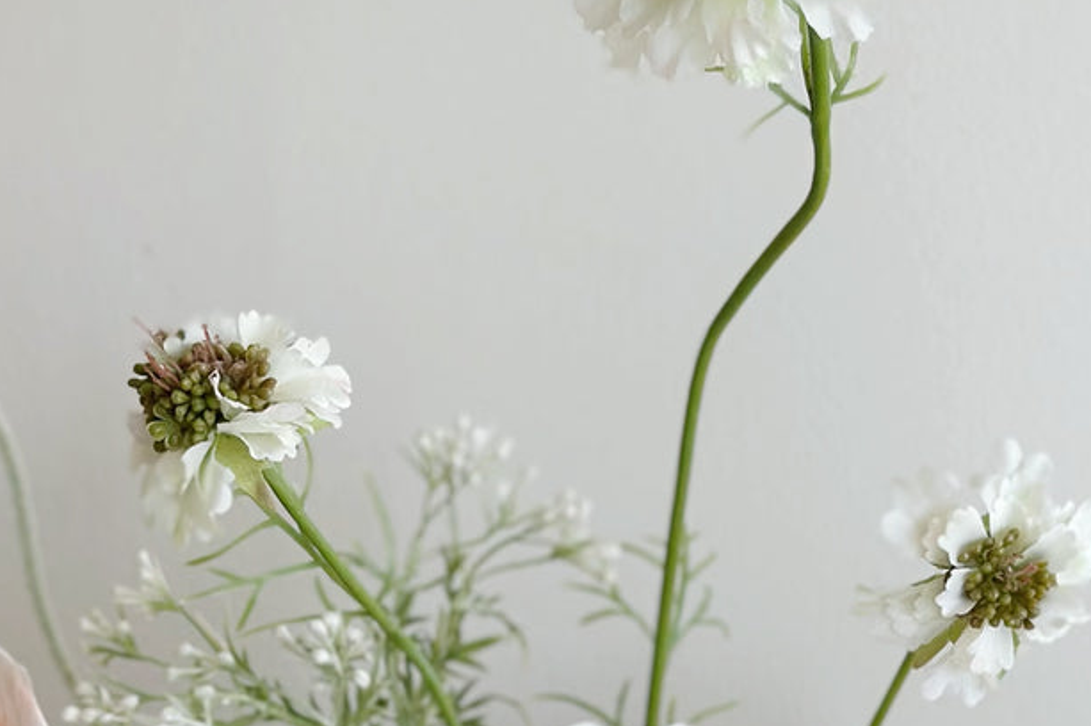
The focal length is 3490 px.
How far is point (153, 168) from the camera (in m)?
0.911
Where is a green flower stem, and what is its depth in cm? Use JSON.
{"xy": [707, 353], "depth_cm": 72.9}
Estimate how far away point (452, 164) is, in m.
0.894
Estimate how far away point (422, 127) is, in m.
0.893
